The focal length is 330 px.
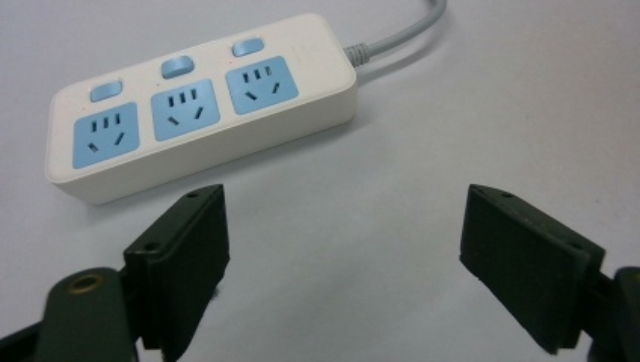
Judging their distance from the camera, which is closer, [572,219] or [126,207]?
[572,219]

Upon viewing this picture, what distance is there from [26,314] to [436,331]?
19.4 centimetres

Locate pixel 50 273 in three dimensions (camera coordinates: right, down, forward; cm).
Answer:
(-13.8, 4.8, 16.7)

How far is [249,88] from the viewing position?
0.576 feet

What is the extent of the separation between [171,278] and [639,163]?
0.760 feet

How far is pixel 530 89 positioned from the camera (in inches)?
7.98

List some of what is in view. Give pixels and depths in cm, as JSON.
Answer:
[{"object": "strip", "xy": [201, 103], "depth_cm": 17.4}]

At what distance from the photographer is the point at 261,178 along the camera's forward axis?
0.185 meters

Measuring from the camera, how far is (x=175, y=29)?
0.256 metres

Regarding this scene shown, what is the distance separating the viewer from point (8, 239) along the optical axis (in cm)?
17.9

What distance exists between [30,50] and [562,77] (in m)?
0.388

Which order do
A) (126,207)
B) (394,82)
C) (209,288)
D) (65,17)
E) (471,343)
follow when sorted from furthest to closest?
(65,17) > (394,82) > (126,207) > (471,343) > (209,288)

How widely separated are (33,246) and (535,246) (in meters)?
0.228

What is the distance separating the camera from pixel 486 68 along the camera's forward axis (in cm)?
21.3

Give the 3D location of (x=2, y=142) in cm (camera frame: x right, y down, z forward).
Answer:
(-20.8, -2.5, 21.3)

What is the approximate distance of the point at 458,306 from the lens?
0.147 meters

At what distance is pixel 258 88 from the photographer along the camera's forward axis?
0.175 meters

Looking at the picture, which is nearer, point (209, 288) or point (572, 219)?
point (209, 288)
